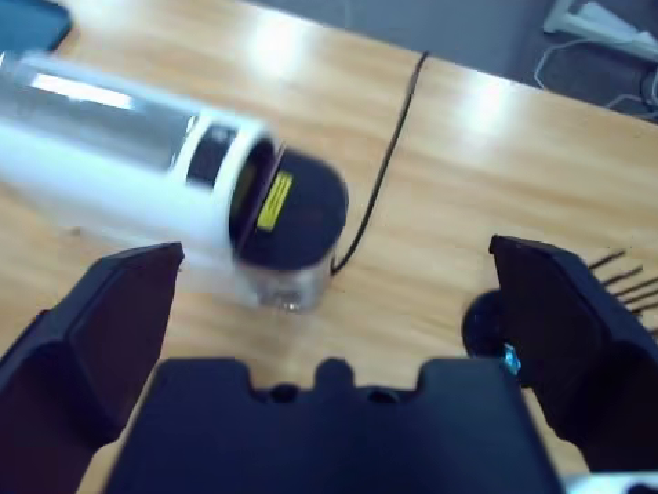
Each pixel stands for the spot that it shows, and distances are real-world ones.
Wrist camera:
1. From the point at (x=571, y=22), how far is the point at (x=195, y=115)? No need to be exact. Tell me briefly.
roughly 1.81 m
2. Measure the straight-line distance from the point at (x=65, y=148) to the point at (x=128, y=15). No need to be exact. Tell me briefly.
Approximately 0.43 m.
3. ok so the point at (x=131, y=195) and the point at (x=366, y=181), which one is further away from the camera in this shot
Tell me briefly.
The point at (x=366, y=181) is further away.
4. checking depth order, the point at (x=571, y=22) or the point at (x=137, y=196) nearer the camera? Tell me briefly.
I'd say the point at (x=137, y=196).
